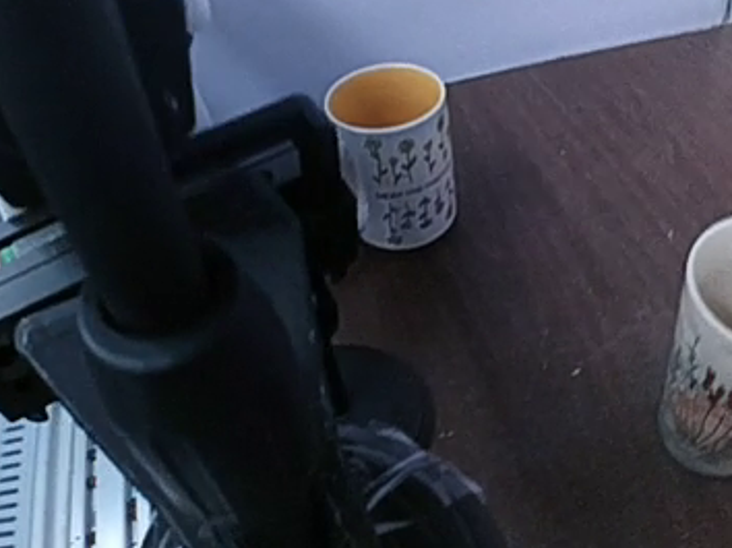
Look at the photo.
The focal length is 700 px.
the spot at pixel (331,520) distance to camera = 5 in.
distance between the spot at pixel (619,406) and the spot at pixel (331,520) = 14 in.
depth at the spot at pixel (282,170) = 6 in.
distance camera to the spot at pixel (230,3) = 26 in.
